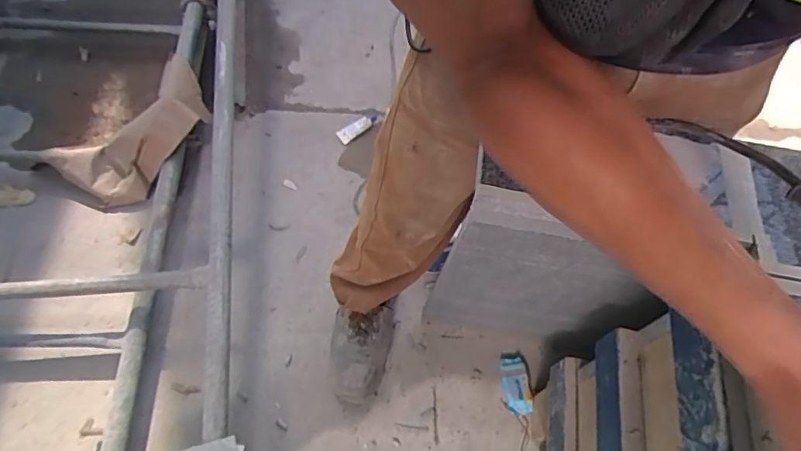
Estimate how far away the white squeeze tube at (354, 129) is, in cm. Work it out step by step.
Endpoints: (339, 139), (378, 116)
True size ≈ 11.7 cm
Size in pixels = √((378 − 339)² + (139 − 116)²) = 45 px
Focal length ≈ 520 px
Distance = focal length × true size ÷ size in pixels = 520 × 11.7 ÷ 45 = 135.2 cm
